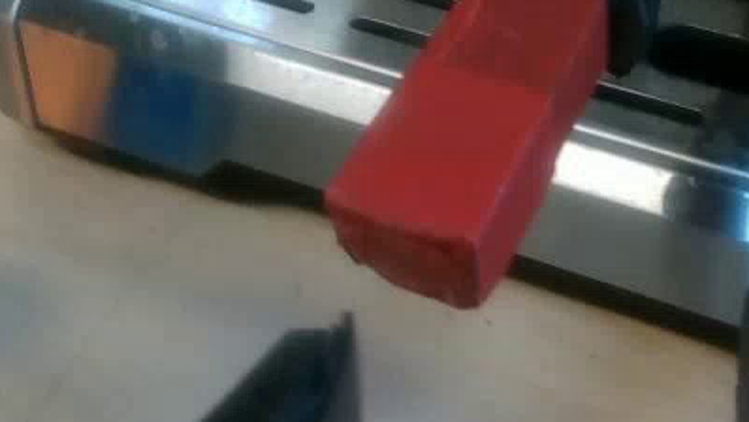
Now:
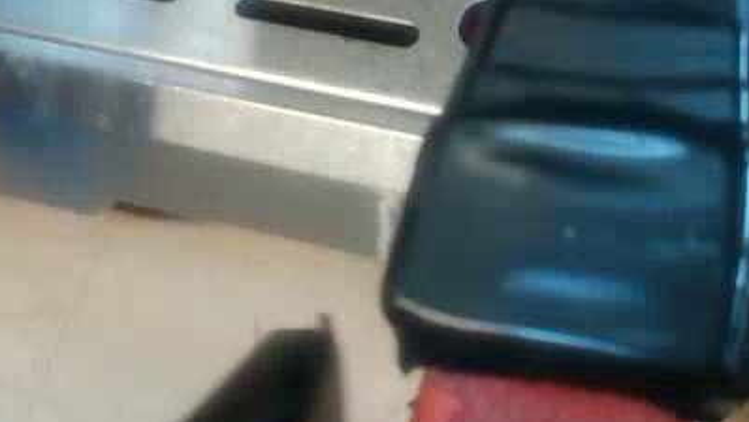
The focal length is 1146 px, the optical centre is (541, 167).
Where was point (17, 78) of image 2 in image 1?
[182, 43]
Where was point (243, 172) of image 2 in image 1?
[332, 127]
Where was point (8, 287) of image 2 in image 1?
[104, 228]
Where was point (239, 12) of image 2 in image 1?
[353, 25]
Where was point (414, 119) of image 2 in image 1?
hidden
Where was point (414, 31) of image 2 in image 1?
hidden
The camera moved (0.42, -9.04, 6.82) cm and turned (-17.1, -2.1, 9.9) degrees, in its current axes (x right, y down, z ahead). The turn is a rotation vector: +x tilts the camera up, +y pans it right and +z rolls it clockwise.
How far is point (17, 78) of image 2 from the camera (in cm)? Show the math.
Match in image 1: (182, 43)
Lens distortion: small
Corrected for the turn = (182, 43) rotated by (17.1, 2.1, -9.9) degrees = (156, -254)
Parallax in y = -254 - 78 = -332 px
Pixels from centre = -254 - 167 = -421 px
Depth = (focal length × move down - pixels from centre × move ahead) / parallax = (1146 × (-9.04) - (-421) × 6.82) / (-332) = (-10359.84 - (-2871.22)) / (-332) = -7488.62 / (-332) = 22.6 cm
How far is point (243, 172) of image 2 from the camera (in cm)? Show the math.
Match in image 1: (332, 127)
Lens distortion: small
Corrected for the turn = (332, 127) rotated by (17.1, 2.1, -9.9) degrees = (331, -191)
Parallax in y = -191 - 172 = -363 px
Pixels from centre = -191 - 167 = -358 px
Depth = (focal length × move down - pixels from centre × move ahead) / parallax = (1146 × (-9.04) - (-358) × 6.82) / (-363) = (-10359.84 - (-2441.56)) / (-363) = -7918.28 / (-363) = 21.8 cm
